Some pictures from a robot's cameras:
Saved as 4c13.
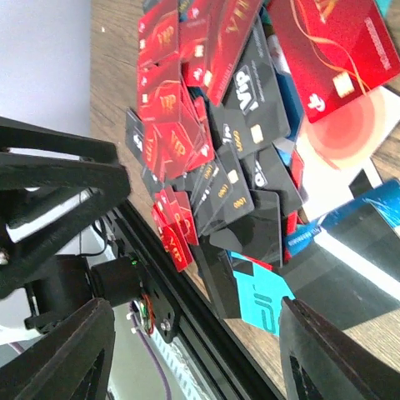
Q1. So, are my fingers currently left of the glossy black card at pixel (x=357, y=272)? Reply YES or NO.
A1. YES

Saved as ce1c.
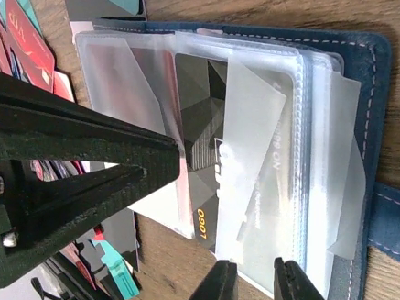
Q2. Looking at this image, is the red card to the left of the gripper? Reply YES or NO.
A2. YES

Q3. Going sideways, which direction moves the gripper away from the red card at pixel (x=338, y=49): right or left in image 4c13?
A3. left

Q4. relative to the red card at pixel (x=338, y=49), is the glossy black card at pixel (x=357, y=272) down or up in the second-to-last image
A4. down

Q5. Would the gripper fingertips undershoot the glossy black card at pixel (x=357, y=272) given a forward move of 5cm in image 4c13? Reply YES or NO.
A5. YES

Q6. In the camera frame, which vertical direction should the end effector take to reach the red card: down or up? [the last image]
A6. up

